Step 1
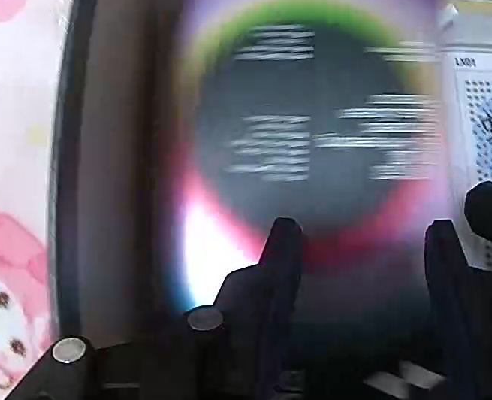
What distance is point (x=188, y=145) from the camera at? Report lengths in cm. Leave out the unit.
13.2
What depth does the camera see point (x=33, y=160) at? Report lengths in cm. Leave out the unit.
17.1
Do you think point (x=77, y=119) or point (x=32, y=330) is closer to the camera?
point (x=77, y=119)
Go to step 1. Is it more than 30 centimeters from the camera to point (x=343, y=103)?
no
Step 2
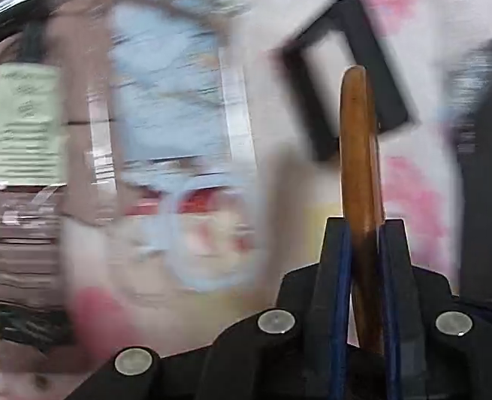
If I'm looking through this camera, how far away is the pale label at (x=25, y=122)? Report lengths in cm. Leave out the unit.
17.6
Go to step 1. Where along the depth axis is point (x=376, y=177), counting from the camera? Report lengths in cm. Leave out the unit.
12.8
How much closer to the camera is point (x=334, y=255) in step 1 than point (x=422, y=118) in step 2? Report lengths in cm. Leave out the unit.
16.9
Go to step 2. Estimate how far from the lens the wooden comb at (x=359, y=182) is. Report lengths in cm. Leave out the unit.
12.3
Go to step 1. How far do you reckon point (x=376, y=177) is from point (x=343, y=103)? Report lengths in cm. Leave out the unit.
2.4
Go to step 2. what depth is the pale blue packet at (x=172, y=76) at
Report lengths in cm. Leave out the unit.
20.9
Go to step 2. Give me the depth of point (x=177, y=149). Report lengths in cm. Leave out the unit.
20.9
